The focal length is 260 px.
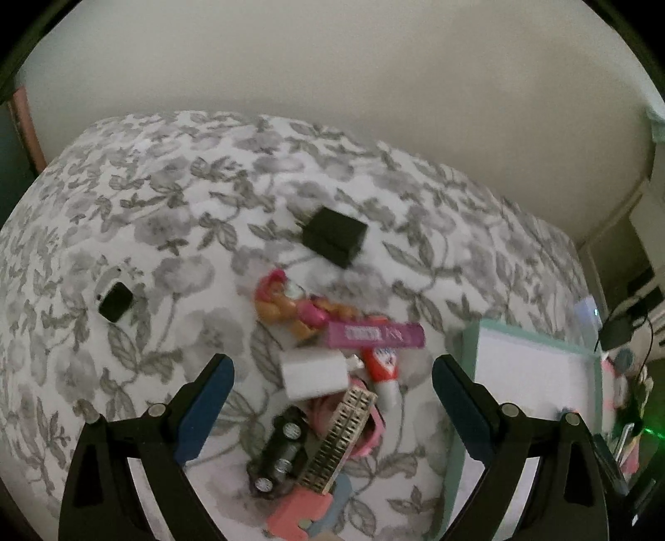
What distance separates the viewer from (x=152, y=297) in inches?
7.83

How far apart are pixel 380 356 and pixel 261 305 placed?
0.099 m

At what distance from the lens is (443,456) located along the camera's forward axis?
0.172 m

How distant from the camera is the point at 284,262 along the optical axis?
239 millimetres

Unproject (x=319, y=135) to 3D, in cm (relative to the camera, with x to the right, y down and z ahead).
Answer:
(-1.8, -24.1, 35.8)

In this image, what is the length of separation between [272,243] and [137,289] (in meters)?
0.148

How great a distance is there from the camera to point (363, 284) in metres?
0.240

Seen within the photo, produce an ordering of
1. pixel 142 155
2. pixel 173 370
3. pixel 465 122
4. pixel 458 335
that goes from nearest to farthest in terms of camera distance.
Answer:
pixel 173 370 < pixel 458 335 < pixel 142 155 < pixel 465 122

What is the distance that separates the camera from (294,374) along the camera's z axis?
153 mm

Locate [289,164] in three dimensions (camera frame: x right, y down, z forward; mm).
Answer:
(-56, -162, 310)

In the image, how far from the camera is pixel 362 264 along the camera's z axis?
0.250 meters

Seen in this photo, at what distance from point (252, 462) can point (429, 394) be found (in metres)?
0.158

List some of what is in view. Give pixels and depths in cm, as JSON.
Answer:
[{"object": "doll", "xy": [291, 308], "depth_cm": 18.3}, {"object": "pink box", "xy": [376, 335], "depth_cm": 18.5}, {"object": "ribbed strip", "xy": [341, 441], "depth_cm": 14.3}, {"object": "small black cube", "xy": [114, 302], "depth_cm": 17.1}, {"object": "black charger", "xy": [335, 237], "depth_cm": 22.6}, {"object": "glue bottle", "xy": [385, 375], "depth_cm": 18.5}]

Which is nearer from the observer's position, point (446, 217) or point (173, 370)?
point (173, 370)

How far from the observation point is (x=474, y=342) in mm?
198

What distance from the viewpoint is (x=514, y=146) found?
0.326 meters

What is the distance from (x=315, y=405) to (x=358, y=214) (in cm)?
20.0

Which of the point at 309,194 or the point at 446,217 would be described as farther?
the point at 446,217
